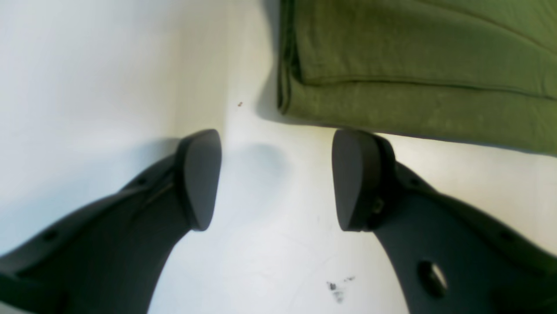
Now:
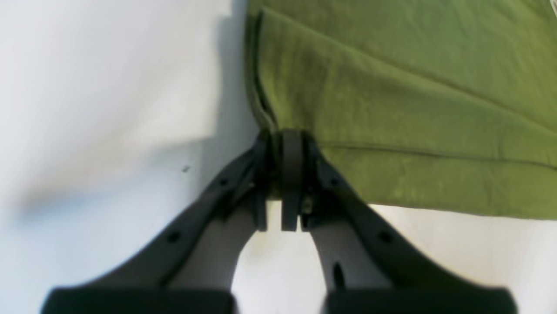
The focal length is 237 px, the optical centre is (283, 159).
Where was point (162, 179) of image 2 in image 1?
[228, 112]
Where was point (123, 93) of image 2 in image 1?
[196, 50]
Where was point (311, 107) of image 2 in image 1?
[342, 50]
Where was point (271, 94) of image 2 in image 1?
[306, 41]
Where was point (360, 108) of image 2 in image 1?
[388, 48]
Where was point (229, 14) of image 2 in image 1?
out of view
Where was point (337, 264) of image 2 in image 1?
on the gripper
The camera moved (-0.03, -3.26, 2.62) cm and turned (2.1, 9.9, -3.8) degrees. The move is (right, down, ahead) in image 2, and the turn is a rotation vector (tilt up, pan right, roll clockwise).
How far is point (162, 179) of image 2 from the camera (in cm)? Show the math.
Match in image 1: (228, 112)
Lens distortion: small
Without the rotation = (228, 112) rotated by (-2.1, -9.9, 3.8) degrees = (186, 113)
Disparity in y = 113 - 179 = -66 px
Pixels from centre = 113 - 159 = -46 px
Depth = (focal length * move down - pixels from centre * move ahead) / disparity = (237 * (-3.26) - (-46) * 2.62) / (-66) = (-772.62 - (-120.52)) / (-66) = -652.1 / (-66) = 9.9 cm
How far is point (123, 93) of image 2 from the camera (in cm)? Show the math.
Match in image 1: (196, 50)
Lens distortion: small
Without the rotation = (196, 50) rotated by (-2.1, -9.9, 3.8) degrees = (156, 45)
Disparity in y = 45 - 93 = -48 px
Pixels from centre = 45 - 159 = -114 px
Depth = (focal length * move down - pixels from centre * move ahead) / disparity = (237 * (-3.26) - (-114) * 2.62) / (-48) = (-772.62 - (-298.68)) / (-48) = -473.94 / (-48) = 9.9 cm
